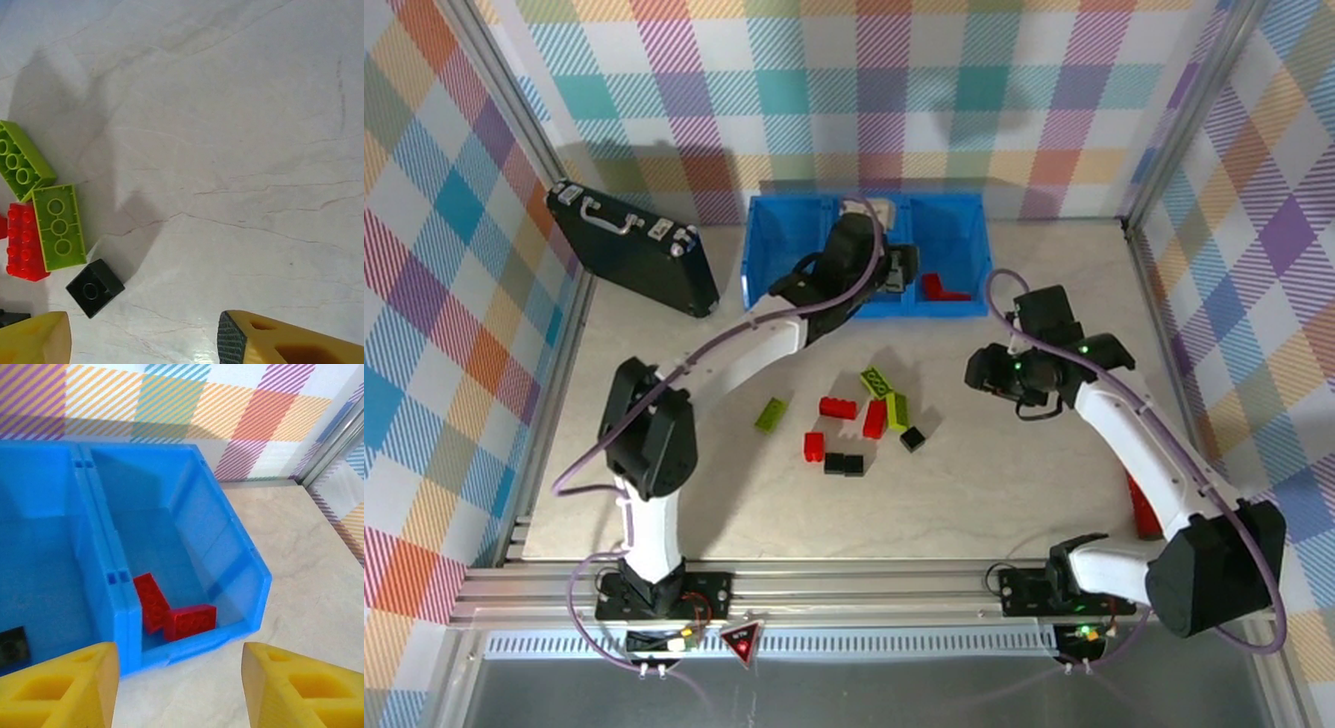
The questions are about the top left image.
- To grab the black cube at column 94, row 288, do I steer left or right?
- Left.
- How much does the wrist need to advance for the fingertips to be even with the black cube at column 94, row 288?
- 0.131 m forward.
